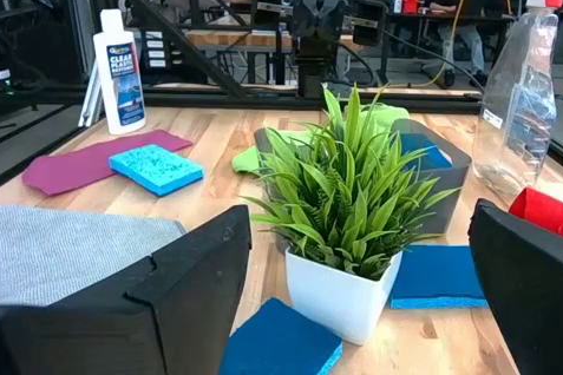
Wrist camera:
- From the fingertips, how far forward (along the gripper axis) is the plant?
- Something like 3.9in.
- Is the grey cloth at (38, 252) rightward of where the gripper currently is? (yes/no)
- no
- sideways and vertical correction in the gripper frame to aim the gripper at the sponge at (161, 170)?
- Shift 8.4in left and 4.5in down.
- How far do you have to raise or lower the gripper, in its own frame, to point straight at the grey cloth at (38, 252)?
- Nudge it 5.3in down.
